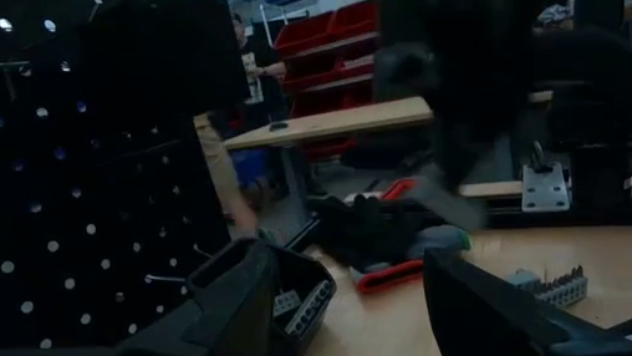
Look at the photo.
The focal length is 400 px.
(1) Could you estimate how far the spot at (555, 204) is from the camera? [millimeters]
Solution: 479
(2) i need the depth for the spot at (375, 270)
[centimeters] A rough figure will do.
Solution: 44
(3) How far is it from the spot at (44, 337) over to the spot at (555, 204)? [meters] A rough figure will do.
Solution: 0.53
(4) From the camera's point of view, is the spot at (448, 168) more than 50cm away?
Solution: no
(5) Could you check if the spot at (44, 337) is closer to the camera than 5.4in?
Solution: no
